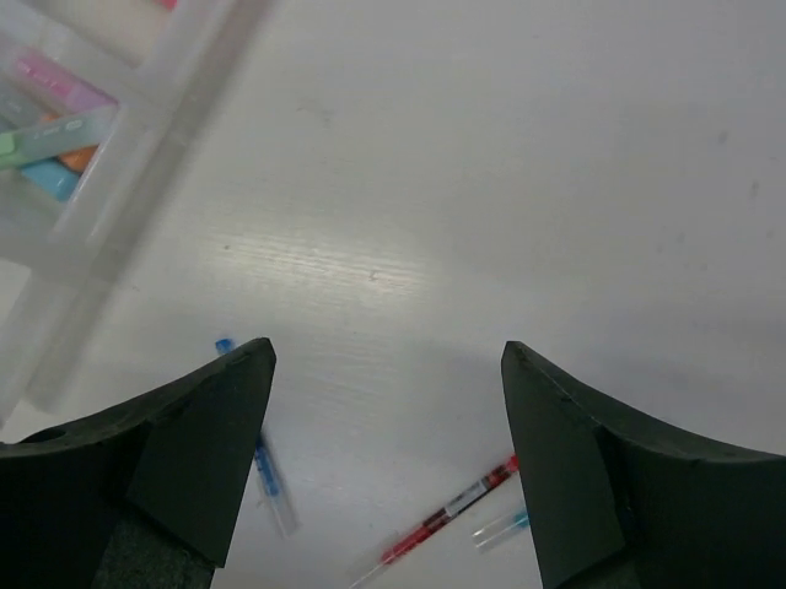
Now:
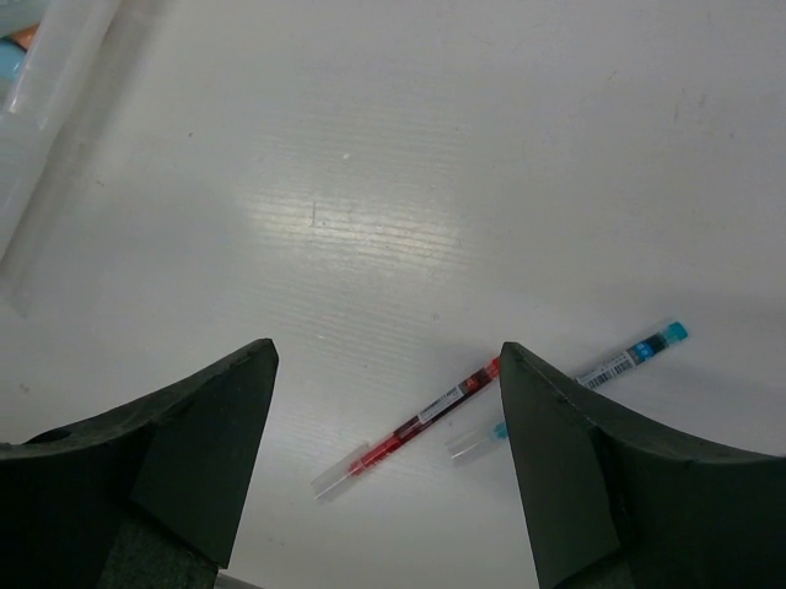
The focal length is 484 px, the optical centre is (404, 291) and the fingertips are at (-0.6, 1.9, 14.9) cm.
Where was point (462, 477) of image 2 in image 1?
[487, 563]
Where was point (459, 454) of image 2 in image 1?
[484, 542]
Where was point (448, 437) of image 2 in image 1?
[473, 526]
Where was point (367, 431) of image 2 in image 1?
[396, 518]
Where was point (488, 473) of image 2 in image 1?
[510, 558]
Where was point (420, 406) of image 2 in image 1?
[446, 497]
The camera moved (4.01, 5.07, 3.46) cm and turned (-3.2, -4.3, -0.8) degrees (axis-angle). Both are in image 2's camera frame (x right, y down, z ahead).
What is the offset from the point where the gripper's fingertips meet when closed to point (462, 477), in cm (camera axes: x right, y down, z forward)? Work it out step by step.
In image 1: (487, 563)
Lens distortion: small
With the camera's turn undone = (487, 563) rotated by (3.2, 4.3, 0.8) degrees = (518, 534)
Disparity in y = 534 - 477 = 57 px
Pixels from centre = 534 - 291 = 243 px
Depth = (focal length × move down - pixels from centre × move ahead) / disparity = (484 × 5.07 - 243 × 3.46) / 57 = (2453.88 - 840.78) / 57 = 1613.1 / 57 = 28.3 cm
Right of the camera ≈ 3.4 cm
Down from the camera ≈ 11.0 cm
Offset = (right, down, depth) - fingertips = (3.4, 11.0, 28.3) - (-0.6, 1.9, 14.9) = (4.0, 9.1, 13.4) cm
Between the fingers? no
